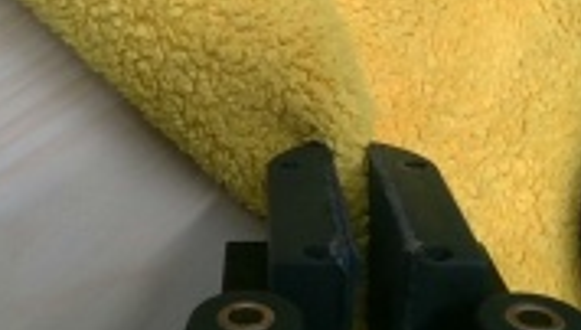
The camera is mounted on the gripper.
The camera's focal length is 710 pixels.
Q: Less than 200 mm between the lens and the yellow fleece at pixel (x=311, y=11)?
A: Yes.
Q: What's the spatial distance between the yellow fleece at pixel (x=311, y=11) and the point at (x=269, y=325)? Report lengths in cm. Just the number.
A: 5.4
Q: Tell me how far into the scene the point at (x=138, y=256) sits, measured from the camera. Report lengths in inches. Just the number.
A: 4.4
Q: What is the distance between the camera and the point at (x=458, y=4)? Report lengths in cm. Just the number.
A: 13.2
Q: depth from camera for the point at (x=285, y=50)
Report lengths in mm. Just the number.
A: 100
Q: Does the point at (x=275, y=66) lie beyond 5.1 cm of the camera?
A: Yes.
